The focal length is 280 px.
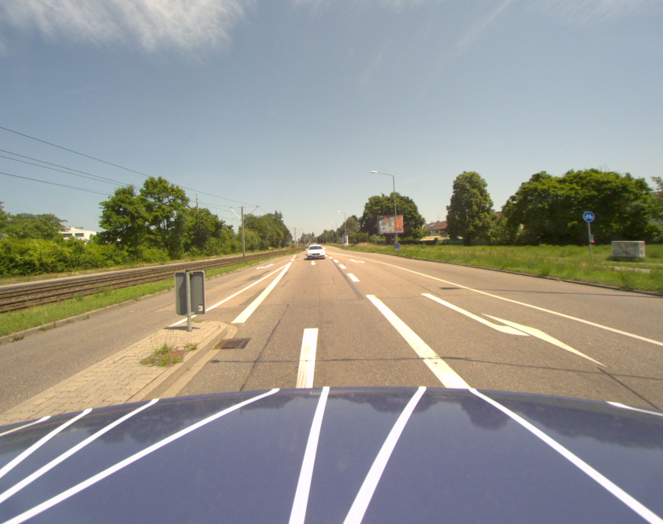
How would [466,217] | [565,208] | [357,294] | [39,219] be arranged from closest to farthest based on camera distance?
1. [357,294]
2. [565,208]
3. [466,217]
4. [39,219]

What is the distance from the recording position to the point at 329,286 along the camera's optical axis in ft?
36.2

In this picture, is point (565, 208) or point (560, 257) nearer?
point (560, 257)

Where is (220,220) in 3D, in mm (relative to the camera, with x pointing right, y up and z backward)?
(-21236, 7897, -53399)

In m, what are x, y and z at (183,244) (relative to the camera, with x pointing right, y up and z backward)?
(-22.03, 2.63, -41.97)

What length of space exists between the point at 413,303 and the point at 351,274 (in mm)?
7359

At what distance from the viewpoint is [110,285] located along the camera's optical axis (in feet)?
52.6

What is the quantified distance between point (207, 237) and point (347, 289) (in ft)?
152

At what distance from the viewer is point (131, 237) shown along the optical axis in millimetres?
31363

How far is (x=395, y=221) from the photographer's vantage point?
41.1 meters

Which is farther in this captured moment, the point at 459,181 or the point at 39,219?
the point at 39,219

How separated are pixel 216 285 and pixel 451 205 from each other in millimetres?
52932

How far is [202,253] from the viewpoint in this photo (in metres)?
48.6

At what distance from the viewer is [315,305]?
7.81 metres

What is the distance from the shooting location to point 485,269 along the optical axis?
15089 millimetres

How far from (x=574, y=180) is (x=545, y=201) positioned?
4686 millimetres

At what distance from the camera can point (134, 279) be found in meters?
18.5

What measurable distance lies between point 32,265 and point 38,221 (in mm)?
73559

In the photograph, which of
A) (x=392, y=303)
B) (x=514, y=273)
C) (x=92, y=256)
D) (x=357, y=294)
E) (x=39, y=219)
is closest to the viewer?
(x=392, y=303)

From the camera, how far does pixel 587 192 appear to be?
3460 centimetres

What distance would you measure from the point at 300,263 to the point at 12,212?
76088 millimetres

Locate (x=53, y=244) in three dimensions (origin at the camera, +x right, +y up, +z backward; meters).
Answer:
(-22.99, 1.41, -23.07)

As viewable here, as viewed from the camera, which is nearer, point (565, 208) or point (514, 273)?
point (514, 273)
